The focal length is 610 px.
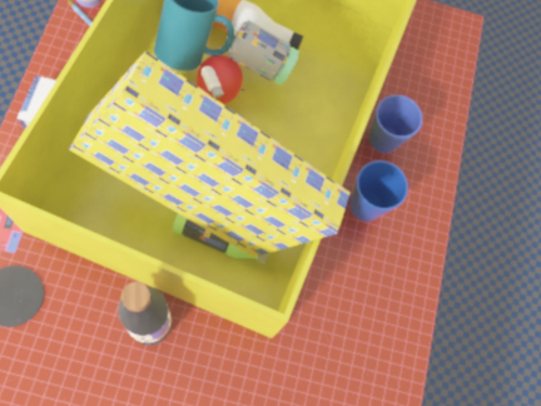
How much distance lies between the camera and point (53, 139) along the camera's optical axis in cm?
86.4

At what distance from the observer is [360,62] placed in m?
1.07

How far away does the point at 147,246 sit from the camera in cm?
92.4

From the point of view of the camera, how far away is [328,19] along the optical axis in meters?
1.09

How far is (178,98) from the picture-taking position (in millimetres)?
658

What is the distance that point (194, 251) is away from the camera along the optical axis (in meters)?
0.93

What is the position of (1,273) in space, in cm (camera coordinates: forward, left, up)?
(88.7, 38.5, -10.2)

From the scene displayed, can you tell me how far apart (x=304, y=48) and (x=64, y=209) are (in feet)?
1.59

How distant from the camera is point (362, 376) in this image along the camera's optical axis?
89.9cm

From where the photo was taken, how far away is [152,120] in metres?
0.65

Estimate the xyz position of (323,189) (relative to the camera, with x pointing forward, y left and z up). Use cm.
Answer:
(73.9, -6.5, 1.6)

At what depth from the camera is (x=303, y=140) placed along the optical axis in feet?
3.31

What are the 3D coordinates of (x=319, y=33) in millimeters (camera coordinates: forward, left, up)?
(1081, -88, 300)
